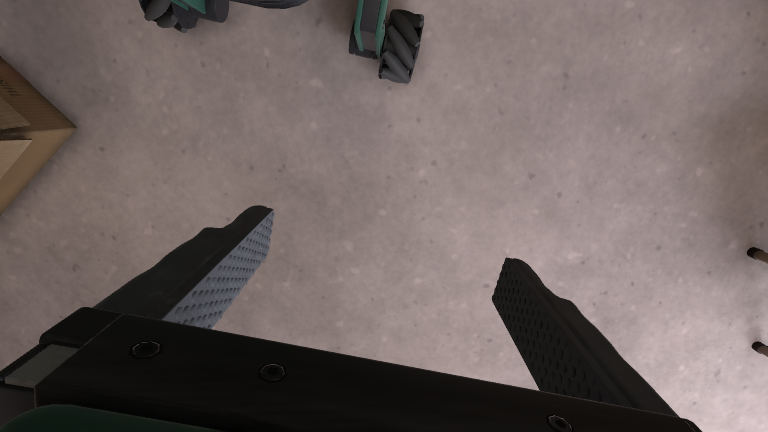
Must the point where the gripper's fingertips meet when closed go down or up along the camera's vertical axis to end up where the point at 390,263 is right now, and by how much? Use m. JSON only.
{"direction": "down", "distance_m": 0.089}

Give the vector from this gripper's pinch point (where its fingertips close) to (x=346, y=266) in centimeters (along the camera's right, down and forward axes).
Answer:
(-8.7, 9.6, 69.7)

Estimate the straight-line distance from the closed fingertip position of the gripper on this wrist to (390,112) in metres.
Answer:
0.643

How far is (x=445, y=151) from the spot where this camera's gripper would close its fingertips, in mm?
654

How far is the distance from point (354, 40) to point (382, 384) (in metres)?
0.689

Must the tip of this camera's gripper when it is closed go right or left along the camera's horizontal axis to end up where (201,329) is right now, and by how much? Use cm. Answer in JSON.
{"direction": "left", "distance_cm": 3.5}

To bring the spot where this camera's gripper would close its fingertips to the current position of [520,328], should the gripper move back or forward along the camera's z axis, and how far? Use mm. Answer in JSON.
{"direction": "back", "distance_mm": 31}

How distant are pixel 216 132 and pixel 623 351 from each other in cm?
107.1

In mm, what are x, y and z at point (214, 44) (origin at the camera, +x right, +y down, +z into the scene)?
(-329, -333, 749)

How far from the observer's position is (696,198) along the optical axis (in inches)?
32.85

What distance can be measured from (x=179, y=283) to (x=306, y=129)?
2.389 feet

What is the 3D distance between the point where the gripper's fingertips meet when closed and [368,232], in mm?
675

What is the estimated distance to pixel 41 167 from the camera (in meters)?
0.812

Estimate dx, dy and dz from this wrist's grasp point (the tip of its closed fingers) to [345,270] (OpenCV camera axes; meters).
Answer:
(-0.090, 0.106, 0.700)

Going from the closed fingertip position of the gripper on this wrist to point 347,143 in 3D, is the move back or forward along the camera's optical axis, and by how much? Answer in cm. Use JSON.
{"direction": "forward", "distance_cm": 61.8}

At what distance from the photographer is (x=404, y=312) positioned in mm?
915

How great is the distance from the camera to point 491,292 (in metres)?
0.900

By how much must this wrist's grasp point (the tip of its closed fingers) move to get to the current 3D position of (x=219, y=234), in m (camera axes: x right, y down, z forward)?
(-0.059, -0.013, -0.049)

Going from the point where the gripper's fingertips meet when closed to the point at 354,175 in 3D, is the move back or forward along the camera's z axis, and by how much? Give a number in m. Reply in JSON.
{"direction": "forward", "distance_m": 0.637}

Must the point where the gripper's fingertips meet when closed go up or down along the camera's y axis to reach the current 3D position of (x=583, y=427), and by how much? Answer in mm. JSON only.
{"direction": "down", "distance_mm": 18}
